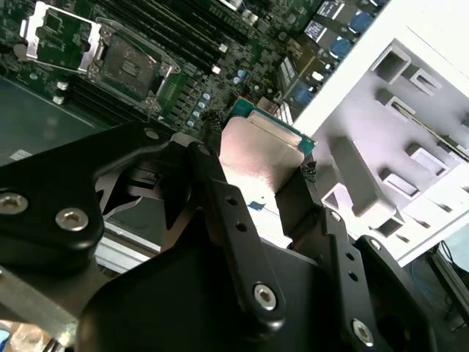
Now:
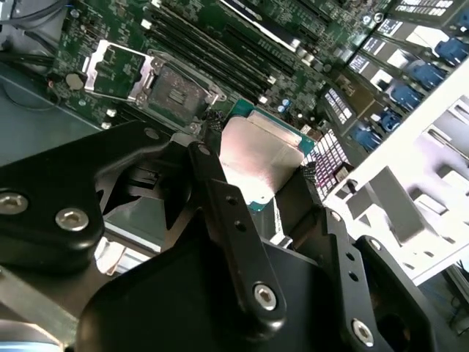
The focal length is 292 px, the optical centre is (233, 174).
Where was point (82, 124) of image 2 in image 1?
[35, 99]
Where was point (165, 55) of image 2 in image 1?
[114, 23]
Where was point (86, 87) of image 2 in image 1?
[28, 55]
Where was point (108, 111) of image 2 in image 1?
[59, 83]
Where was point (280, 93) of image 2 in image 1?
[235, 64]
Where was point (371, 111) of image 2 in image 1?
[312, 69]
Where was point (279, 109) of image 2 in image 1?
[235, 81]
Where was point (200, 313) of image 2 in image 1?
on the gripper
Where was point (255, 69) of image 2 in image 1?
[208, 38]
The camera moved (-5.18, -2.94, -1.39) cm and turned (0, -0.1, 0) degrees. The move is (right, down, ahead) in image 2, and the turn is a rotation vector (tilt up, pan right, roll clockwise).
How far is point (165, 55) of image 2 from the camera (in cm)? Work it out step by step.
Same point in image 1: (114, 23)
Lens distortion: small
Without the rotation = (114, 23) rotated by (0, 0.1, 0) degrees = (115, 23)
Disparity in x = 115 - 165 = -50 px
Pixels from centre = 115 - 233 = -118 px
Depth = (focal length * move right - pixels from centre * move ahead) / disparity = (292 * (-5.18) - (-118) * (-1.39)) / (-50) = (-1512.56 - 164.02) / (-50) = -1676.58 / (-50) = 33.5 cm
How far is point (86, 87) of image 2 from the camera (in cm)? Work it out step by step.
Same point in image 1: (28, 55)
Lens distortion: small
Without the rotation = (28, 55) rotated by (0, 0.1, 0) degrees = (29, 55)
Disparity in x = 29 - 86 = -57 px
Pixels from centre = 29 - 233 = -204 px
Depth = (focal length * move right - pixels from centre * move ahead) / disparity = (292 * (-5.18) - (-204) * (-1.39)) / (-57) = (-1512.56 - 283.56) / (-57) = -1796.12 / (-57) = 31.5 cm
